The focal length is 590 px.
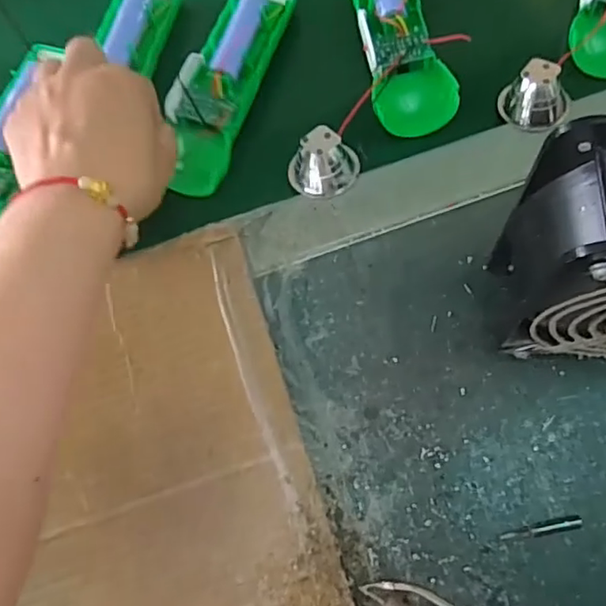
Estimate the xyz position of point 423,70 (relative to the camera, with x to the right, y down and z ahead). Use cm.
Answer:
(7.5, -14.3, 36.1)

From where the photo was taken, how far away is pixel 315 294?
1.126ft

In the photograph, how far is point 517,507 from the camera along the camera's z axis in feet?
0.977

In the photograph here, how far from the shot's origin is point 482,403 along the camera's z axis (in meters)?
0.315

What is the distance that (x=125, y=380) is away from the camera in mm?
333

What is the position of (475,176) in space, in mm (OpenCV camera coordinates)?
(103, -76, 349)

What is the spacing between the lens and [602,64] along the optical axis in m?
0.349

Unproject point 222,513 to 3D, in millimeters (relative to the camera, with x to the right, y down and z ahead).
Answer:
(-40, 107, 308)

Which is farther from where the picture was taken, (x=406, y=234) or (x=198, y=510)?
(x=406, y=234)

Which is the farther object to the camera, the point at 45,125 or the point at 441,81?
the point at 441,81

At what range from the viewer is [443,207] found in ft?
1.140

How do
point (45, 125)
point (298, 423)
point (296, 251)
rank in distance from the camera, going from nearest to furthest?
point (45, 125) < point (298, 423) < point (296, 251)

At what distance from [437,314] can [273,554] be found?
0.153m

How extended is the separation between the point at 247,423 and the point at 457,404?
11.4 centimetres

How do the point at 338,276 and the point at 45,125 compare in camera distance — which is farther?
the point at 338,276

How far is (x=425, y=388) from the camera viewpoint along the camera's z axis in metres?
0.321

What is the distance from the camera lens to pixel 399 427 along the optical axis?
0.317 metres

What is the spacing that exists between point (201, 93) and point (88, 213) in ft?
0.477

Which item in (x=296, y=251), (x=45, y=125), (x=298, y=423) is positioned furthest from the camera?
(x=296, y=251)

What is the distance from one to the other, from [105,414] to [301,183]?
0.568 ft

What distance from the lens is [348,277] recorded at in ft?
1.129

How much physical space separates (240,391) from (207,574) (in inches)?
3.61

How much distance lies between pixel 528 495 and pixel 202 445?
6.81 inches
